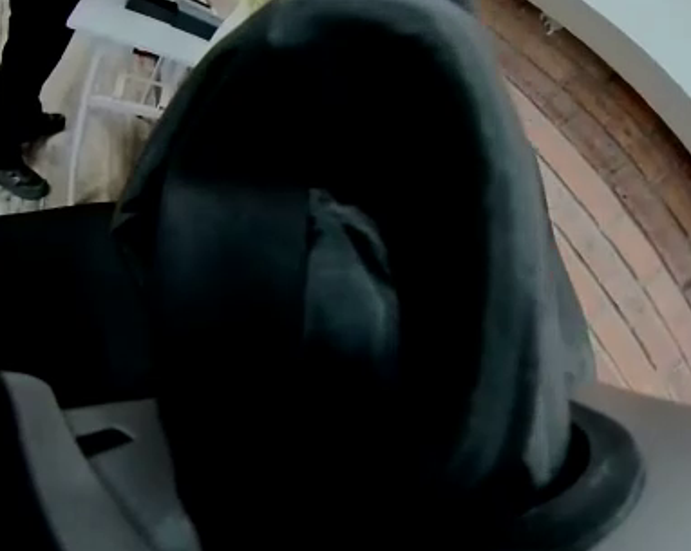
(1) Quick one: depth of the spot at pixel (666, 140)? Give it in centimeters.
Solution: 20
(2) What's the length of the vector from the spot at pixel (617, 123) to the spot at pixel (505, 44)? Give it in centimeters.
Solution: 26
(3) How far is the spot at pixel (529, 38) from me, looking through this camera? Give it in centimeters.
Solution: 30
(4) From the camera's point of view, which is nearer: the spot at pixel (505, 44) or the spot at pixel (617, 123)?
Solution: spot at pixel (617, 123)
